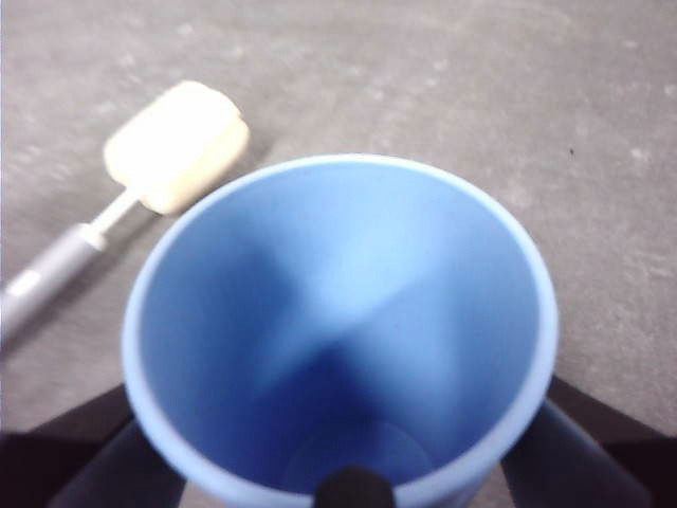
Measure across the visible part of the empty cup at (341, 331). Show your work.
Real size ≈ 7.6 cm
Endpoints: (123, 331), (557, 331)
Apparent size = 557 − 123 = 434 px
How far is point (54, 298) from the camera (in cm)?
25.1
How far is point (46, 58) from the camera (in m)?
0.445
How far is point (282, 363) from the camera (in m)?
0.143
